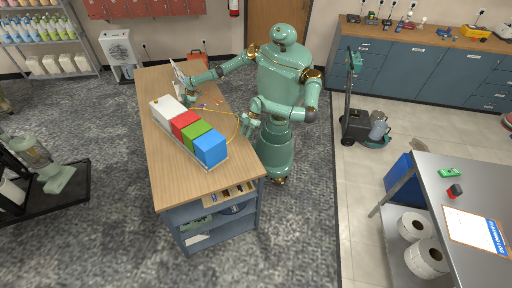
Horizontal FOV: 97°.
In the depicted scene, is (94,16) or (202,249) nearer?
(202,249)

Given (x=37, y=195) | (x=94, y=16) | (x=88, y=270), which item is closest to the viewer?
(x=88, y=270)

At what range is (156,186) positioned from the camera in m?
1.264

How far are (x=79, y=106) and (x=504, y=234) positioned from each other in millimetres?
4150

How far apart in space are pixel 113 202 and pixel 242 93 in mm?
2116

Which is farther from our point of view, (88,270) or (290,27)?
(88,270)

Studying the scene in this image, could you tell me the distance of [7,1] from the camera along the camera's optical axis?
8.719ft

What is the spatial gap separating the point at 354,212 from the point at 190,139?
1.697 m

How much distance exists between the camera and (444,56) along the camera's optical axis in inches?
109.04

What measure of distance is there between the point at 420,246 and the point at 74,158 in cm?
322.2

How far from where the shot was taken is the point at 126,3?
281.0 centimetres

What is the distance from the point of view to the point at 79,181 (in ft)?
6.797

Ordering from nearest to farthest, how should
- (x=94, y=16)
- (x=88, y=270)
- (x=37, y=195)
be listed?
(x=88, y=270) < (x=37, y=195) < (x=94, y=16)

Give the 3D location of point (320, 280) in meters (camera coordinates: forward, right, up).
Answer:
(1.746, 0.495, -1.049)

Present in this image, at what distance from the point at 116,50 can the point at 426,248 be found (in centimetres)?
385.2

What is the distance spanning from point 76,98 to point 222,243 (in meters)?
2.888

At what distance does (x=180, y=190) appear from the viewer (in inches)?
49.34

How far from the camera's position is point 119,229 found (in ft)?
6.375

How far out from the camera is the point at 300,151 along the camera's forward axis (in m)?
2.632

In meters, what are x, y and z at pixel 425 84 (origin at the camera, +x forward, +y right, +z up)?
(3.058, 2.280, 0.800)

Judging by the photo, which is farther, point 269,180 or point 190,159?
point 269,180

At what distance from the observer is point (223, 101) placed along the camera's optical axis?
71.23 inches

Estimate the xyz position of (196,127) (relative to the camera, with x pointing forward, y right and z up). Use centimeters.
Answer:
(133.9, -35.0, 9.7)
